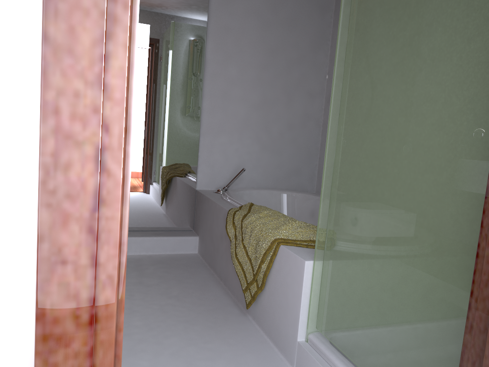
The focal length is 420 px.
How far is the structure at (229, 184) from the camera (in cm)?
318.6
